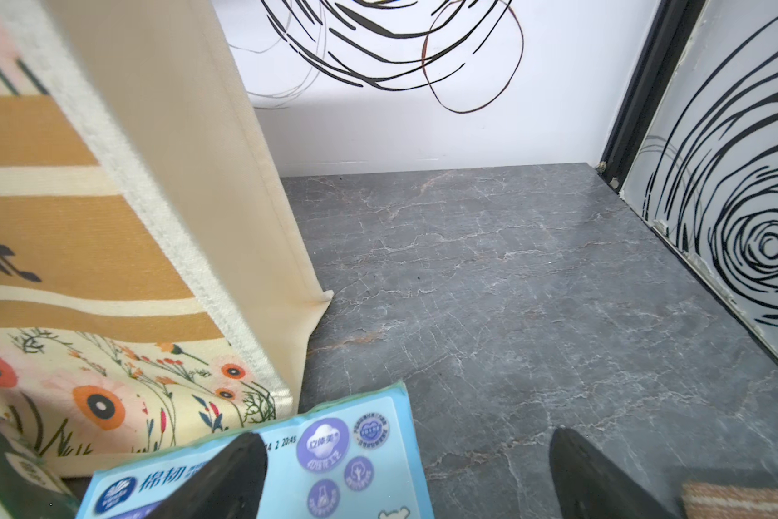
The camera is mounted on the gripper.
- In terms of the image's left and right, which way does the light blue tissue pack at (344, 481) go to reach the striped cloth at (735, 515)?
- Right
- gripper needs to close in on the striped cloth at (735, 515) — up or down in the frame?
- Down
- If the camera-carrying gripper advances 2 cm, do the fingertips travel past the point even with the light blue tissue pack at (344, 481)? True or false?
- True
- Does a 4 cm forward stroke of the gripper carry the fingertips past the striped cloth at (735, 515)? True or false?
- True
